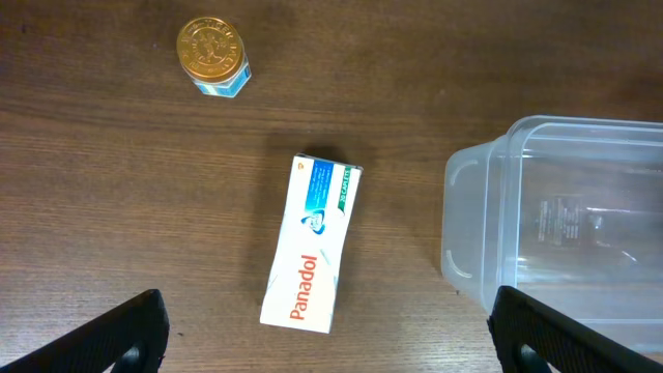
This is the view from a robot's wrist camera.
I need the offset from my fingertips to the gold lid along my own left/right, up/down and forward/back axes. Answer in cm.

left 7.5, then up 5.9, then forward 15.2

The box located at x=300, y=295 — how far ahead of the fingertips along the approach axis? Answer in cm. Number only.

10.7

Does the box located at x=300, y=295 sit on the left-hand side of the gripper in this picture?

yes

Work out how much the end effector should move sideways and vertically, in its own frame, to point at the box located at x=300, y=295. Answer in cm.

left 2.2, then down 9.9

